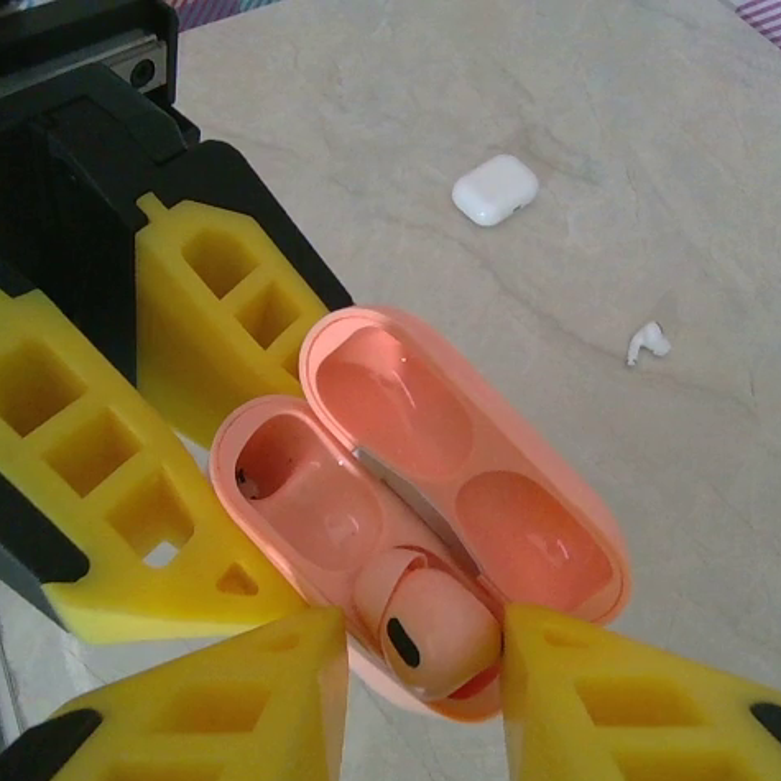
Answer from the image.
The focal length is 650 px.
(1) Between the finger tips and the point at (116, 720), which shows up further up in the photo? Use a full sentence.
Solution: In the photo, the finger tips appear further up.
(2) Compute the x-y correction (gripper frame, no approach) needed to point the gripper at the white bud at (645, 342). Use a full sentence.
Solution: The alignment correction needed for the white bud at (645, 342) in the tool frame is 0.146 m right and 0.078 m down.
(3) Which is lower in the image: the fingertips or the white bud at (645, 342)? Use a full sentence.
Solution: In the image, the fingertips appear lower than the white bud at (645, 342).
